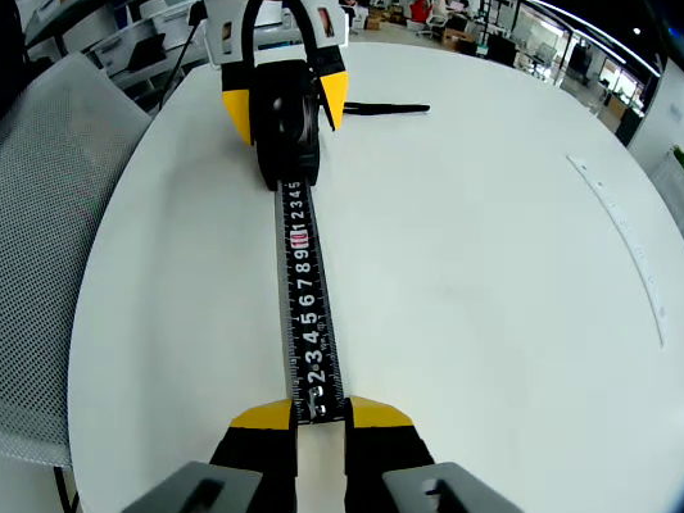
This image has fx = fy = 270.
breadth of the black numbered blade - 1 inch.
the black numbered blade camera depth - 5 inches.
